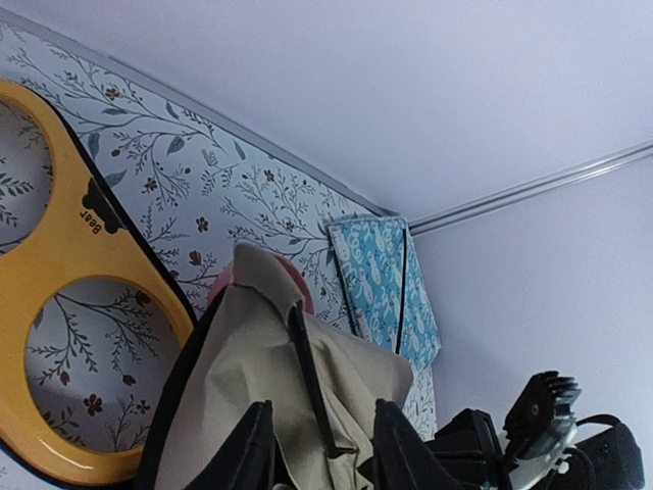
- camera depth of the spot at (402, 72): 410 mm.
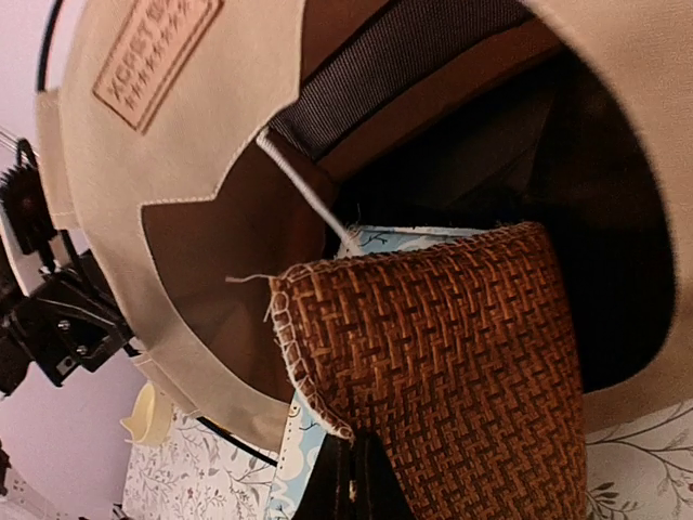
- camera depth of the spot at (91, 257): 199 mm.
